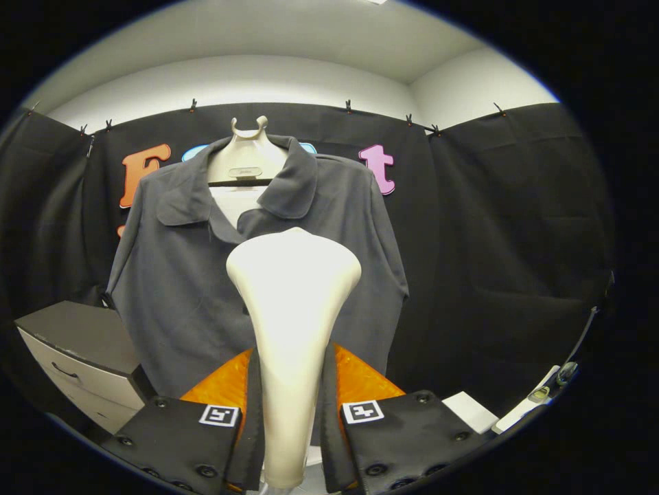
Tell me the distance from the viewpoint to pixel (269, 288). About 13.7 cm from the camera.
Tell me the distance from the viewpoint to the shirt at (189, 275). About 26.6 cm from the camera.
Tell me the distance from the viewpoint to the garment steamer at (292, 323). About 12.5 cm from the camera.
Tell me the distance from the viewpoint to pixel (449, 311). About 104.0 cm from the camera.
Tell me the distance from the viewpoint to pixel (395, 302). About 30.3 cm from the camera.
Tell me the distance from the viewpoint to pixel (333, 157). About 35.7 cm from the camera.
